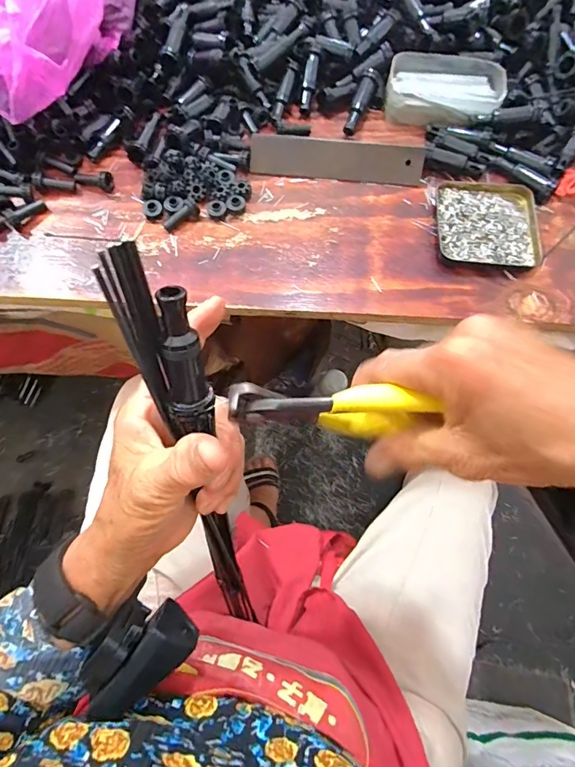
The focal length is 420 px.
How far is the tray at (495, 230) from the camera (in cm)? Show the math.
Edge pixels: (435, 225), (538, 225)
True span ≈ 10.1 cm
Span in pixels = 538 − 435 = 103 px
Distance from the camera = focal length × true span / span in pixels = 420 × 10.1 / 103 = 41.2 cm
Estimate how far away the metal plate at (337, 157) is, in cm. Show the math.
Edge pixels: (250, 153), (423, 167)
True span ≈ 17.7 cm
Span in pixels = √((423 − 250)² + (167 − 153)²) = 174 px
Distance from the camera = focal length × true span / span in pixels = 420 × 17.7 / 174 = 42.7 cm
